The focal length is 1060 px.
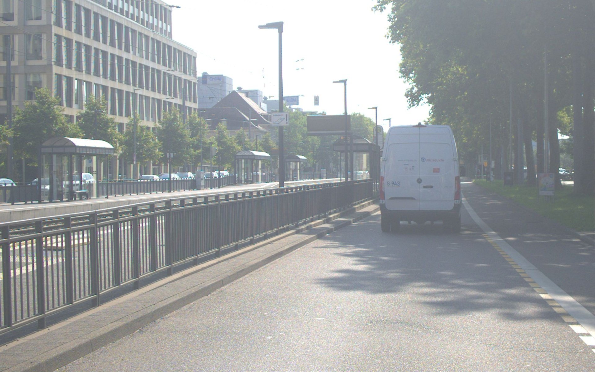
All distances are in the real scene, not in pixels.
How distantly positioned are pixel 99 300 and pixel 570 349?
4486 millimetres

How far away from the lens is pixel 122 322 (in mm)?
9681

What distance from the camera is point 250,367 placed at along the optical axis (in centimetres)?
829

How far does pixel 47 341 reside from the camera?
28.7 feet

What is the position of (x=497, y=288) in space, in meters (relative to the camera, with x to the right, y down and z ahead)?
(2.67, 1.40, 14.05)

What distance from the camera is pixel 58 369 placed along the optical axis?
7.73m

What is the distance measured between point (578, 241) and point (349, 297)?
12.1m

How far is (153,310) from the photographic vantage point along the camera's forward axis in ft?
34.6

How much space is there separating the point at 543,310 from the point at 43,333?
18.4 feet

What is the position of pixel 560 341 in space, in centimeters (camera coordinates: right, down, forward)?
(242, 144, 969)

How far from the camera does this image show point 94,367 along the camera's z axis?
8088 mm

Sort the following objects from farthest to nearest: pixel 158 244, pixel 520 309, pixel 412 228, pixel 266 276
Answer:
1. pixel 412 228
2. pixel 266 276
3. pixel 158 244
4. pixel 520 309

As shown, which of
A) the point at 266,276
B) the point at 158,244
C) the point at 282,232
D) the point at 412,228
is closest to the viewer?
the point at 158,244

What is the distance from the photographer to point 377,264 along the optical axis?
17223mm

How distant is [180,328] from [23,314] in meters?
1.55

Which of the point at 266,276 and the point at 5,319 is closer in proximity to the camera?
the point at 5,319

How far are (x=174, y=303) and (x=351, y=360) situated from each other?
10.8 ft

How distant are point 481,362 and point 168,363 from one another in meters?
2.53

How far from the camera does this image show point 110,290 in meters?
10.9

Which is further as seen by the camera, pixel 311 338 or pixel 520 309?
pixel 520 309

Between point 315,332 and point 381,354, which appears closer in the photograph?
point 381,354

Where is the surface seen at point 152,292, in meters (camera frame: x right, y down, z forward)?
(-1.61, 1.23, 11.96)

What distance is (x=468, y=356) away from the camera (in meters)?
8.75
